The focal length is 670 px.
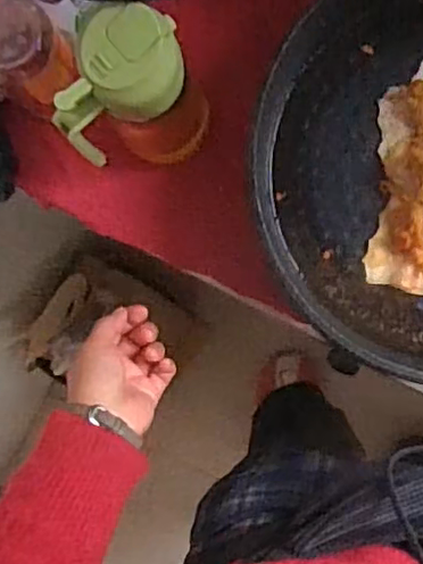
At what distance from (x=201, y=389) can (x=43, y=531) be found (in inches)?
33.08

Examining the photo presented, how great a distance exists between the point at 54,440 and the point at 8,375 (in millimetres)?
588

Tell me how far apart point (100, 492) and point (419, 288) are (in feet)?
0.939

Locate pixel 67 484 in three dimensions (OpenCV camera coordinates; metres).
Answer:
(-0.099, 0.140, 0.460)

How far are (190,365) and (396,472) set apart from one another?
0.814 metres

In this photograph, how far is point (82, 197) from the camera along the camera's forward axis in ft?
1.954

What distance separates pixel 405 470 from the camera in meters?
0.469

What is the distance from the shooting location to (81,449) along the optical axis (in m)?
0.473

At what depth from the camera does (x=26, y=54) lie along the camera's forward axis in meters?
0.469

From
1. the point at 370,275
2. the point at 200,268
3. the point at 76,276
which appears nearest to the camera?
the point at 370,275

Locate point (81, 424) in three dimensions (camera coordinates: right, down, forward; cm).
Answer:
(-9.3, 10.3, 48.1)

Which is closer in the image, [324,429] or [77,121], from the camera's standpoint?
[77,121]

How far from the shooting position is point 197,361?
1.252 m

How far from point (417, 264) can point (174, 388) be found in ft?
2.688

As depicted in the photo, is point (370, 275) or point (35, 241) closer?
point (370, 275)

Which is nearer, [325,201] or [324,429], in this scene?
[325,201]

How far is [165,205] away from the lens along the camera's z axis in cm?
63.0

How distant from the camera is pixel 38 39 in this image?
48.0 centimetres

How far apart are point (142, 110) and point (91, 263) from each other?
681 millimetres

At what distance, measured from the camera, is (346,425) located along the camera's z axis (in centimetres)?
120.2

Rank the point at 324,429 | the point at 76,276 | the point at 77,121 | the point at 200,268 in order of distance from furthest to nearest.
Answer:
the point at 324,429 > the point at 76,276 > the point at 200,268 > the point at 77,121

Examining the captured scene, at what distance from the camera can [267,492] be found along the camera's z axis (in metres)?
0.532

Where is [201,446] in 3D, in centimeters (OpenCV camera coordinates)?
(-1.9, 32.6, 130.4)
